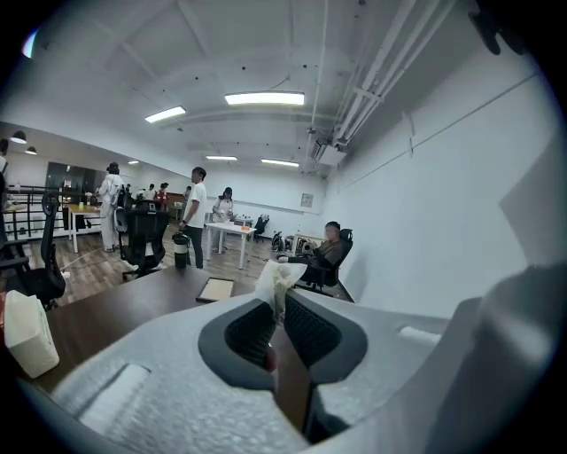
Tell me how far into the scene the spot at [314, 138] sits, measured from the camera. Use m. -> Around 3.080 m.
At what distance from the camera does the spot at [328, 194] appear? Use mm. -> 4753 mm or so.
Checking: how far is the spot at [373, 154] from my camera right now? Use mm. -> 1859 mm from the camera.
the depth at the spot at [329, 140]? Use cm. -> About 272.2 cm from the camera.
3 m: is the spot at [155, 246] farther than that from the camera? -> No.
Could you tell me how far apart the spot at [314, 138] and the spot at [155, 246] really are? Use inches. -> I'd say 154.0 in.
